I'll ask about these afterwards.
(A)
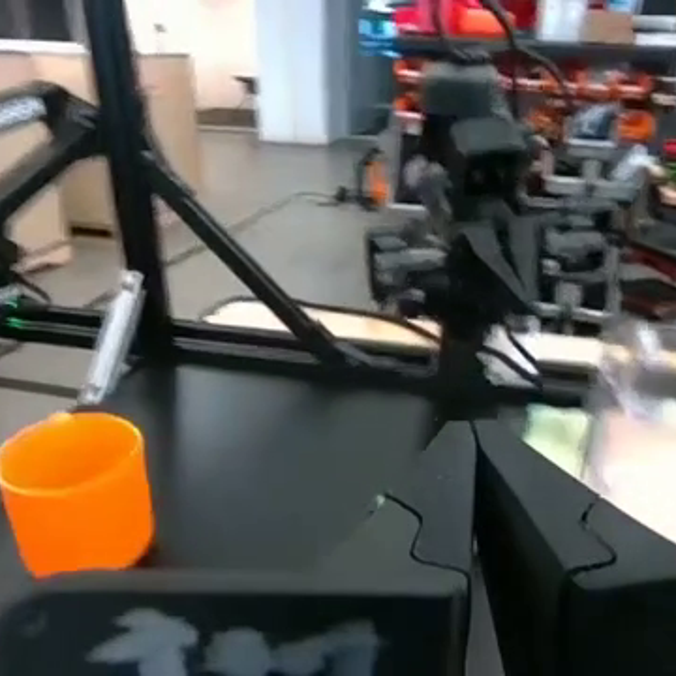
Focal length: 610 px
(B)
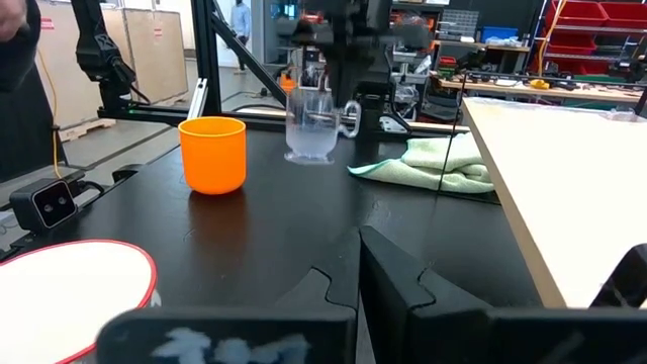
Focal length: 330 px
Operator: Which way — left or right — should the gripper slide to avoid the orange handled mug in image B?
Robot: right
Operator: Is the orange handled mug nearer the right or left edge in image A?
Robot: left
